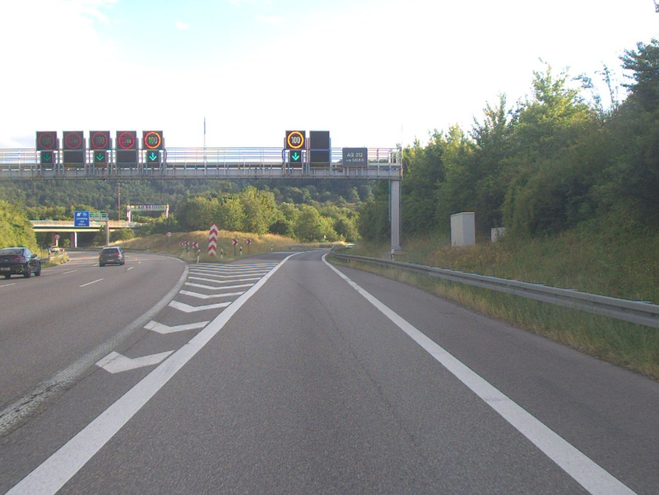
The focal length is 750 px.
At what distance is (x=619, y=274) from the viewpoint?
62.0ft

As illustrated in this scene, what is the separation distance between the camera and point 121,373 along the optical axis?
8.97 m

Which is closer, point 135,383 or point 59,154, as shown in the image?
point 135,383

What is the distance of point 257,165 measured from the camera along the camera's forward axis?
5219cm

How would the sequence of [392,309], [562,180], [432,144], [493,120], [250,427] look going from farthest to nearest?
[432,144]
[493,120]
[562,180]
[392,309]
[250,427]

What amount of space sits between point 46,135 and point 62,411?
48221mm

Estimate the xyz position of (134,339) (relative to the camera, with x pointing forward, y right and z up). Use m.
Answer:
(12.14, -3.15, -1.42)

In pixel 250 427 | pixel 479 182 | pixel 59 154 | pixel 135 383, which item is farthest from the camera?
pixel 59 154

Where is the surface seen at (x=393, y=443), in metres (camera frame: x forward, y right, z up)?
(5.98, 0.50, -1.48)

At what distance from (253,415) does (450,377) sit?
10.1ft

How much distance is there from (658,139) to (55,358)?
51.9 feet

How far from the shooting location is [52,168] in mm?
51682

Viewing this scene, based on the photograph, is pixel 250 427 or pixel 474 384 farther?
pixel 474 384

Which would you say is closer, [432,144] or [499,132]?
[499,132]

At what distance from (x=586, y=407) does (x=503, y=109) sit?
132 feet

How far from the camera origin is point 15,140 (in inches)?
1996

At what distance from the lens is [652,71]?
2704cm

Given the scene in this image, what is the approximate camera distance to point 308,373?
9.20m

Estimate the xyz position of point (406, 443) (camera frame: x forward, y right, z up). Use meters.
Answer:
(5.98, 0.61, -1.48)

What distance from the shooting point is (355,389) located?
26.9 feet

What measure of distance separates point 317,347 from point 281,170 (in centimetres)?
4143

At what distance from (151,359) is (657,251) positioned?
14.4 metres

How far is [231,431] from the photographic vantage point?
247 inches
